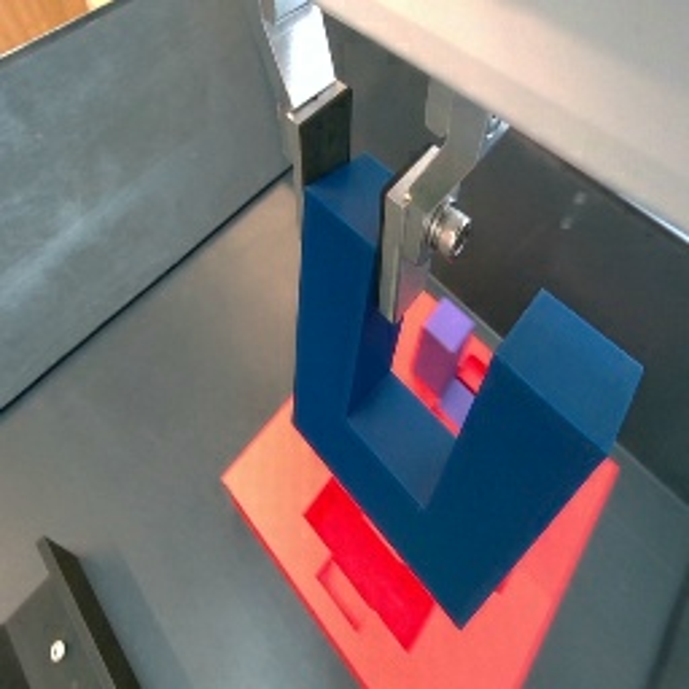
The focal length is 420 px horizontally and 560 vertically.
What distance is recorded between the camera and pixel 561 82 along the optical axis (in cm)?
6.5

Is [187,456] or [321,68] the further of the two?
[187,456]

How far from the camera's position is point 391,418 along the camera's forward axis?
0.570 feet

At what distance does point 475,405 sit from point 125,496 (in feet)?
1.196

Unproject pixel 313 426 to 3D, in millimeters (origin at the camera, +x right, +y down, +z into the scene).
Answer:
(-10, 28, 189)

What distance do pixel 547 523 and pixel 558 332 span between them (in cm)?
4.0

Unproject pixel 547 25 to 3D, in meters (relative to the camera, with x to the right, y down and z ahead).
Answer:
(0.032, -0.036, 0.063)

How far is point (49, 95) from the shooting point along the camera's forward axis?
42.8 cm

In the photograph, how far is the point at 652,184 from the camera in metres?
0.062

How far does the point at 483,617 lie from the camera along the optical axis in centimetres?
29.5

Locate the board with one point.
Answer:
(378, 539)

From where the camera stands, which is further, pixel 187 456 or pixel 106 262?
pixel 106 262

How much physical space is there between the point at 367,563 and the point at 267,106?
437 mm

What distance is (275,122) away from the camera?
1.815 feet

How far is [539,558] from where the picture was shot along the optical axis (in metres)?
0.313

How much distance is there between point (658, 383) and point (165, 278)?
506 mm

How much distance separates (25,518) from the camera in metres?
0.372
